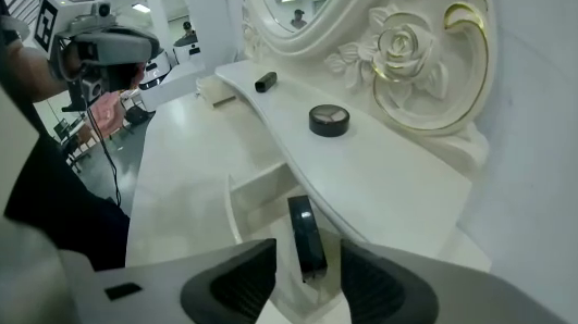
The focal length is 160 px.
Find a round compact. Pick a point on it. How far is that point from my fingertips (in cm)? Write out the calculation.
Where the fingertips would meet: pixel (299, 239), depth ≈ 10.7 cm
Round compact: pixel (329, 121), depth ≈ 18.2 cm
Ahead = object depth - fingertip depth = 18.2 - 10.7 = 7.5 cm
Right of the fingertips ≈ 3.0 cm
Down from the fingertips ≈ -10.0 cm
Straight-line distance = sqrt(ahead^2 + right^2 + down^2) = sqrt(7.5^2 + 3.0^2 + (-10.0)^2) = 12.9 cm
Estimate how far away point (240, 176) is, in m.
0.275
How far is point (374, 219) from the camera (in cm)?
11.8
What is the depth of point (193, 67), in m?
1.039
